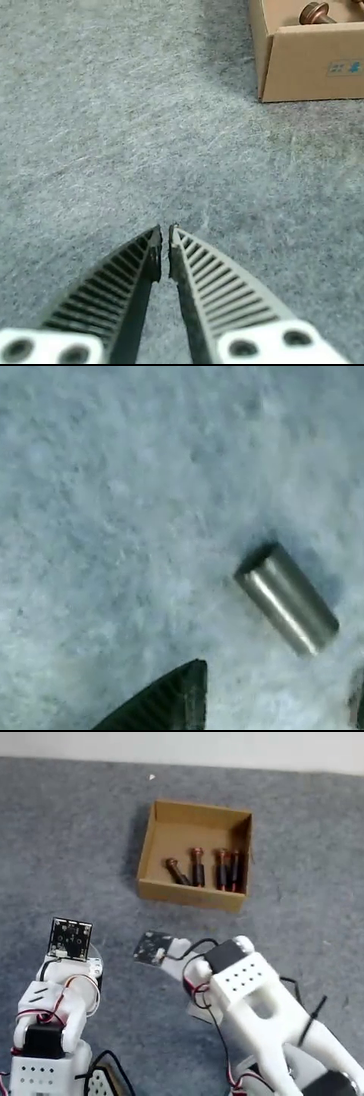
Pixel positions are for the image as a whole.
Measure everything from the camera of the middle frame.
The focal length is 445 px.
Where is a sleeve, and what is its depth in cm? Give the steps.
Location: (289, 598)
Edge pixels: (250, 552), (324, 647)
Size in pixels = √((324 − 250)² + (647 − 552)²) = 120 px
True size ≈ 3.8 cm
Distance from the camera = focal length × true size / size in pixels = 445 × 3.8 / 120 = 14.1 cm
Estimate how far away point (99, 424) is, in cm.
12.9
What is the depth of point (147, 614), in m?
0.154
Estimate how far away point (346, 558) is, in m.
0.143
